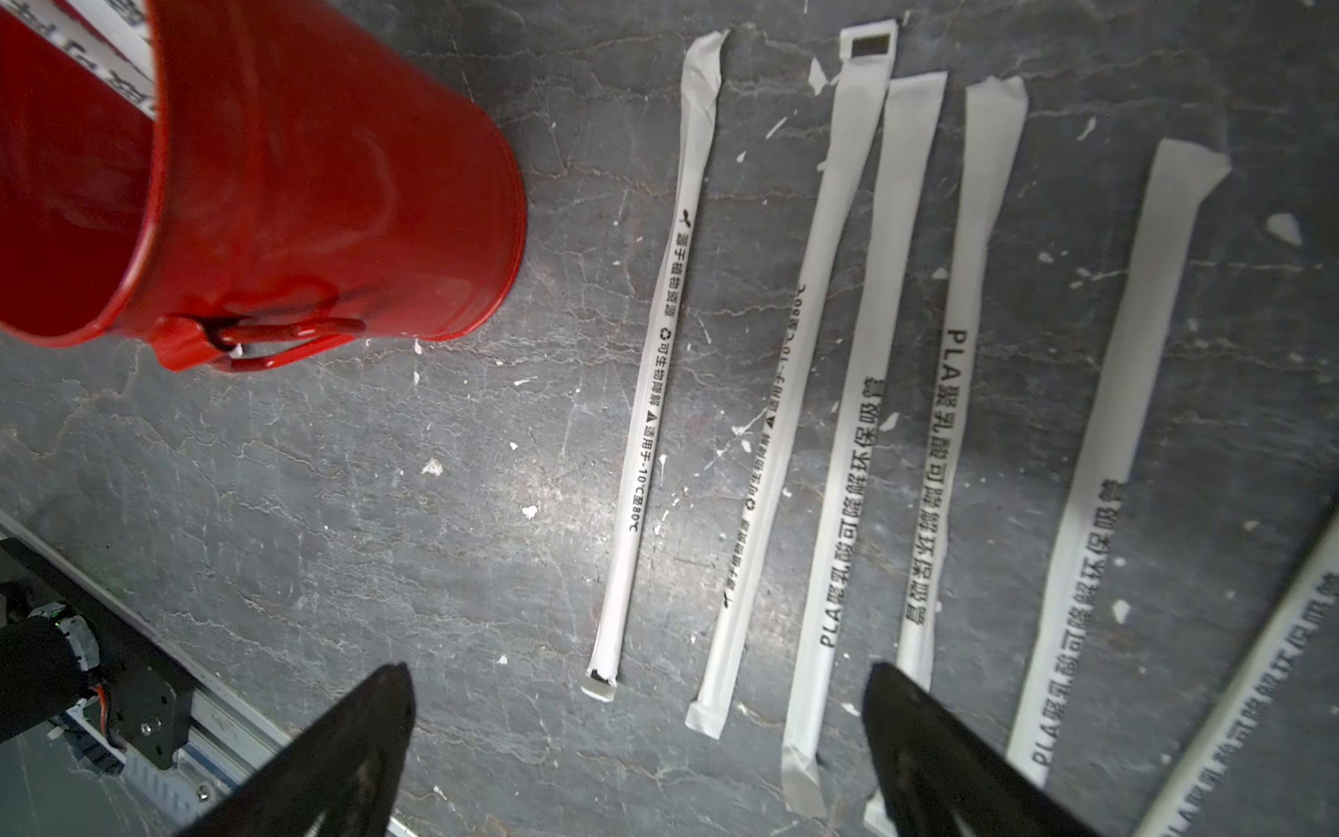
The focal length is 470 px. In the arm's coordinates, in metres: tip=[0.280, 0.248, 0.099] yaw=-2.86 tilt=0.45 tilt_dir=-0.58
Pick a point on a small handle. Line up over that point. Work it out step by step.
Small handle: pixel (332, 333)
Going straight down, the gripper lands at: (717, 531)
Error right in the picture ≈ -0.091 m
Error up in the picture ≈ 0.067 m
Picture right, in the arm's axes = (cos(yaw), sin(yaw)) = (cos(-2.86), sin(-2.86)) = (-0.961, -0.278)
Picture up, in the arm's axes = (-sin(yaw), cos(yaw)) = (0.278, -0.961)
Move = error right × picture right + error up × picture up = -0.091 × (-0.961, -0.278) + 0.067 × (0.278, -0.961) = (0.106, -0.039) m
Goal = tip + move = (0.280, 0.248) + (0.106, -0.039) = (0.386, 0.209) m
Length of the move = √(0.106² + (-0.039)²) = 0.113 m
Lined up before moving (within 0.02 m)? 0.113 ≥ 0.02, so no
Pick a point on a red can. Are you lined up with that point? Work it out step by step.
Red can: pixel (309, 207)
Going straight down, the gripper lands at: (717, 531)
Error right in the picture ≈ -0.080 m
Error up in the picture ≈ 0.092 m
Picture right, in the arm's axes = (cos(yaw), sin(yaw)) = (cos(-2.86), sin(-2.86)) = (-0.961, -0.278)
Picture up, in the arm's axes = (-sin(yaw), cos(yaw)) = (0.278, -0.961)
Move = error right × picture right + error up × picture up = -0.080 × (-0.961, -0.278) + 0.092 × (0.278, -0.961) = (0.102, -0.066) m
Goal = tip + move = (0.280, 0.248) + (0.102, -0.066) = (0.382, 0.182) m
Length of the move = √(0.102² + (-0.066)²) = 0.121 m
Lined up (within 0.02 m)? 0.121 ≥ 0.02, so no
